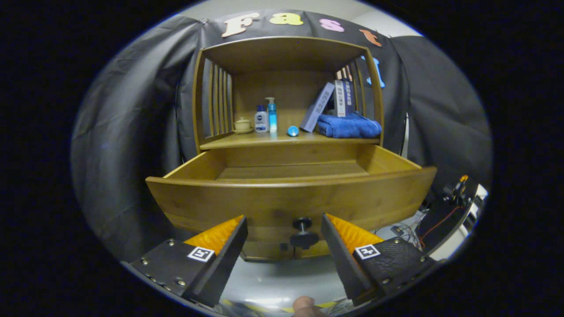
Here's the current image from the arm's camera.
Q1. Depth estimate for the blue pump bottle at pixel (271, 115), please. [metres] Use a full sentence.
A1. From the viewpoint of this photo, the blue pump bottle at pixel (271, 115) is 0.598m away.

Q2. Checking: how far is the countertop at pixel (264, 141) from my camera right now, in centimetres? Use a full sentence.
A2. The countertop at pixel (264, 141) lies at roughly 36.3cm from the camera.

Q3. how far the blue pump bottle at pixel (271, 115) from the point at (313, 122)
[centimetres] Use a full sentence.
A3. Going straight from the blue pump bottle at pixel (271, 115) to the point at (313, 122) covers 19.5cm.

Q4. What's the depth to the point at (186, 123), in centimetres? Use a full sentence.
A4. From the viewpoint of this photo, the point at (186, 123) is 63.7cm away.

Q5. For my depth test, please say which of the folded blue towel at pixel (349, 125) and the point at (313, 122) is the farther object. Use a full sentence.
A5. Between the folded blue towel at pixel (349, 125) and the point at (313, 122), the more distant from the lens is the point at (313, 122).

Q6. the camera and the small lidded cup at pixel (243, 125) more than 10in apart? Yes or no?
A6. yes

